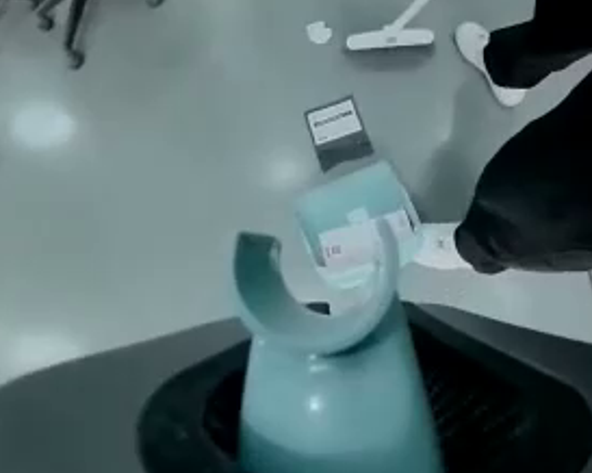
1. The surface at 174,44: less than 0.6 metres from camera?
Nope
2. Does the pan @ 358,226 lie beyond 0.5 metres of the camera?
Yep
3. Let me know the depth of the surface at 374,142. [metres] Tell me briefly.
Estimated at 0.816 metres.
4. The surface at 309,118 or the surface at 103,309: which one is farther away from the camera? Answer in a sentence.
The more distant is the surface at 103,309.
5. depth from camera for the surface at 172,27
[metres] Tell me briefly.
Estimated at 1.008 metres.
6. Need depth of the surface at 582,296 from the camera. [metres] Answer in a sentence.
I'd estimate 0.662 metres.
7. Along the viewing direction, how far away is the surface at 194,298 (metres)? Tell me briefly.
Depth: 0.929 metres.
